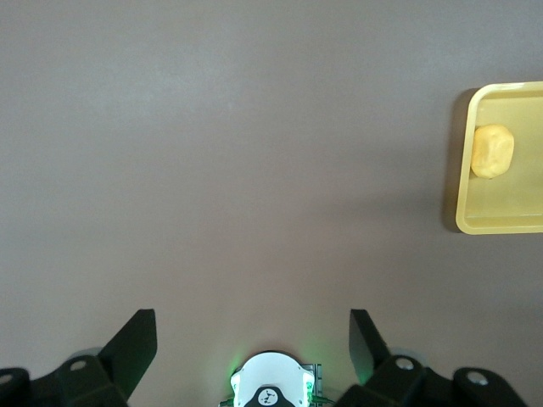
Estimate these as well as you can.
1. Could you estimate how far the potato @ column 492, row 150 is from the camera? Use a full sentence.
The image puts the potato @ column 492, row 150 at a depth of 535 mm.
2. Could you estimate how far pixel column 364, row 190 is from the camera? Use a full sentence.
The image puts pixel column 364, row 190 at a depth of 604 mm.
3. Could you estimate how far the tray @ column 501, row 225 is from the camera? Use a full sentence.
The image puts the tray @ column 501, row 225 at a depth of 598 mm.
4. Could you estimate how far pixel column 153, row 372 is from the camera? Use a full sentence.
The image puts pixel column 153, row 372 at a depth of 730 mm.
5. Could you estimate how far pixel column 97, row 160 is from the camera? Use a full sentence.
The image puts pixel column 97, row 160 at a depth of 604 mm.
